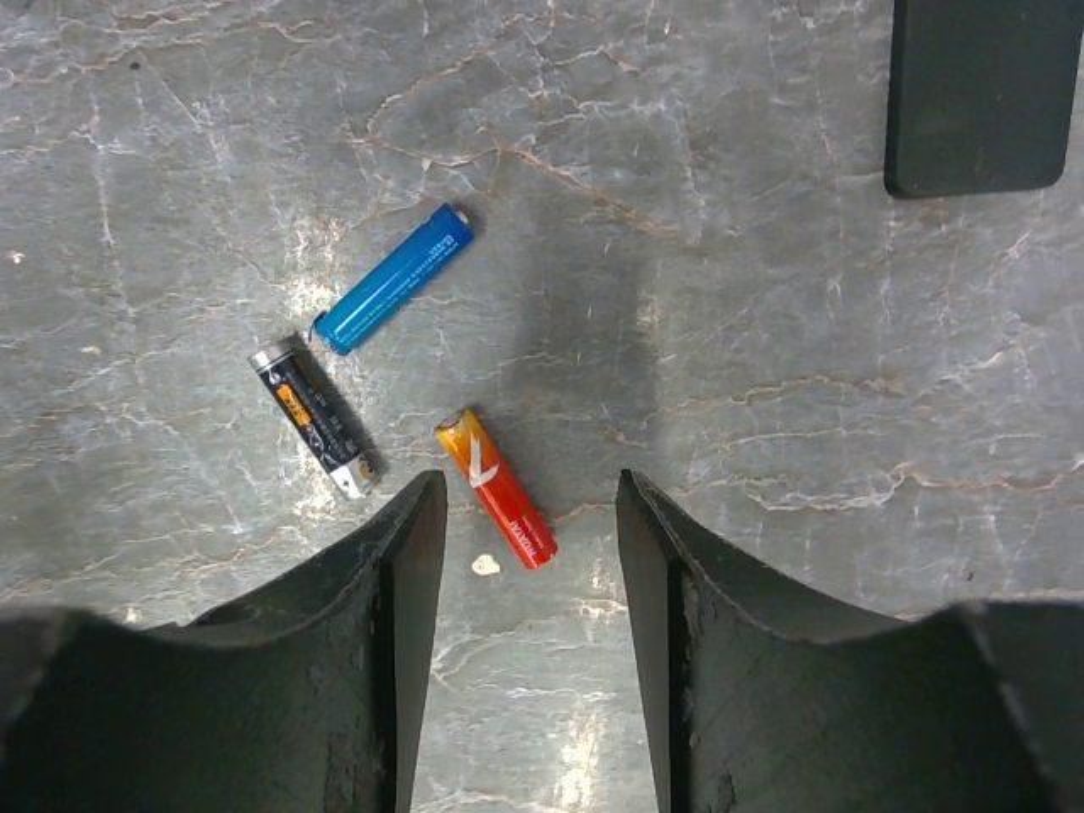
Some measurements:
Question: How wide is the red-orange battery seen at (493, 486) from the gripper's point of view, in cm? A rough figure will do. Leave out the unit.
Answer: 1

Question: how long is the red-orange battery seen at (493, 486) actually, not in the image
Measure in cm. A rough figure will do. Leave out the unit.
Answer: 4

Question: how far is it the red-orange battery seen at (493, 486) to the black battery seen at (310, 419)
Measure in cm. A rough figure will do. Leave out the unit.
Answer: 5

